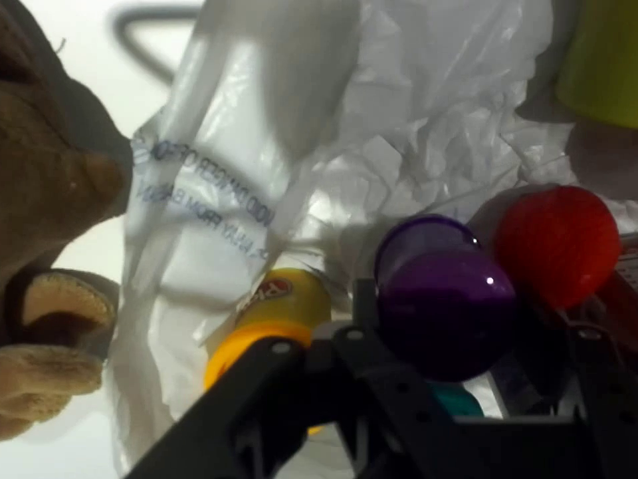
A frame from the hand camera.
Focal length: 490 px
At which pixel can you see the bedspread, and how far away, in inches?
I don't see any bedspread in this image.
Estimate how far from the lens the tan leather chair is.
This image doesn't seem to have a tan leather chair in it.
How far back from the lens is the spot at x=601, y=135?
The spot at x=601, y=135 is at a depth of 7.0 inches.
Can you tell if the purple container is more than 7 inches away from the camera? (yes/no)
no
